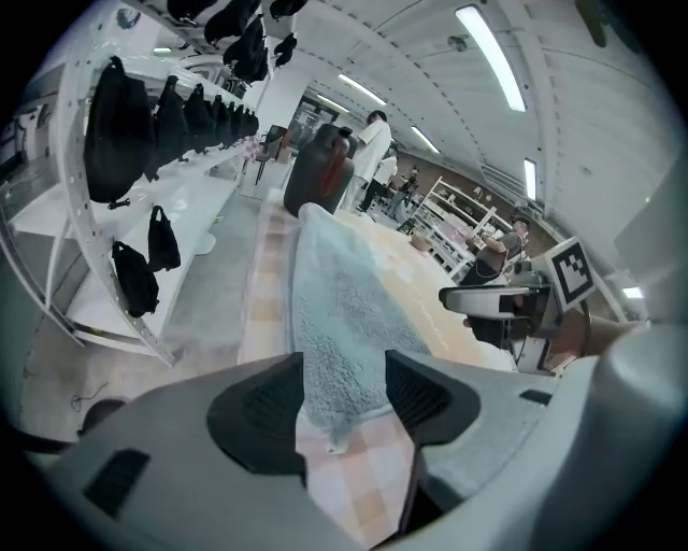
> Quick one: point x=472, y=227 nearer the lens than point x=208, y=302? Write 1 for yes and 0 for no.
0
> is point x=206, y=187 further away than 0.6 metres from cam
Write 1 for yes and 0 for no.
1
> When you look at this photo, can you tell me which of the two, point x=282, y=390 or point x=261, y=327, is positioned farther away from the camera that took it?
point x=261, y=327
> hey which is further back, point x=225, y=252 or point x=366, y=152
point x=366, y=152
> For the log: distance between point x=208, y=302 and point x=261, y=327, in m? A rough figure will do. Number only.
0.97
